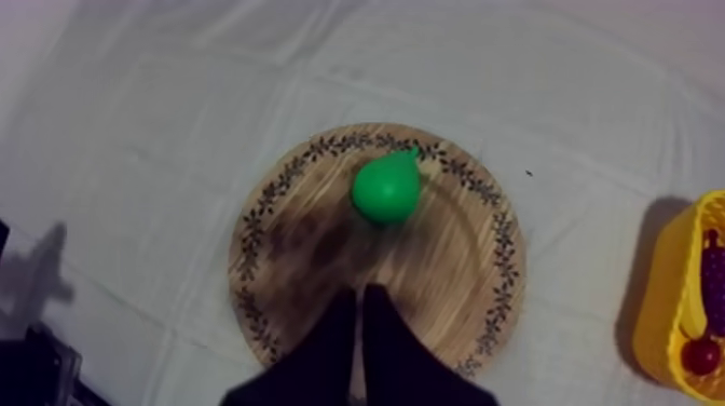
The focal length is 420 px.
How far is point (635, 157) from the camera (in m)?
0.449
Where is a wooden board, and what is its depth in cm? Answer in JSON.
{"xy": [476, 282], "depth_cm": 41.5}
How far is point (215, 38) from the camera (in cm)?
50.5
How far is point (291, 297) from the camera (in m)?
0.419
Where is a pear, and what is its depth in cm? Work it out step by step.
Pixel: (386, 188)
Opposite edges: (351, 200), (421, 180)
Span in the image = √((421 − 351)² + (200 − 180)²) = 73 px
Physical span ≈ 7.0 cm
Distance = focal length × physical span / span in the image = 420 × 7.0 / 73 = 40.3 cm
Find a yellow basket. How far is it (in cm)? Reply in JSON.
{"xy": [658, 292], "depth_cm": 36.0}
